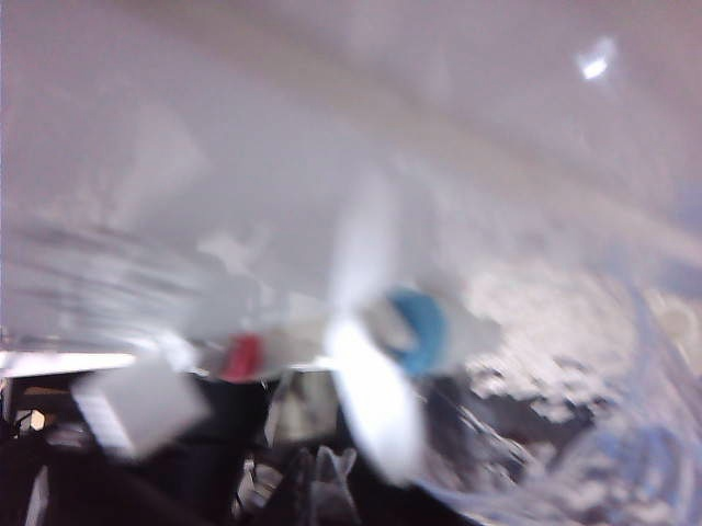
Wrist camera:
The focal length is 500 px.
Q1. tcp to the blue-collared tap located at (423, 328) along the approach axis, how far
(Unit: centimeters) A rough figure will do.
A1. 5 centimeters

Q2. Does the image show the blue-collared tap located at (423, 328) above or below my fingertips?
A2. Above

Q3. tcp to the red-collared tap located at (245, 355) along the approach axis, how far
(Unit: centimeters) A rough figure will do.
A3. 10 centimeters

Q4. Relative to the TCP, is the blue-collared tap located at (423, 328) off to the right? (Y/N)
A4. Y

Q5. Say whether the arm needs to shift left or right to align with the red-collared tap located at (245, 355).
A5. Left

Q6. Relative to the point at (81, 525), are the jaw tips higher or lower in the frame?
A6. Higher

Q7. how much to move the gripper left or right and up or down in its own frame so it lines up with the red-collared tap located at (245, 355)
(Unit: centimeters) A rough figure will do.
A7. 4 centimeters to the left and 6 centimeters down

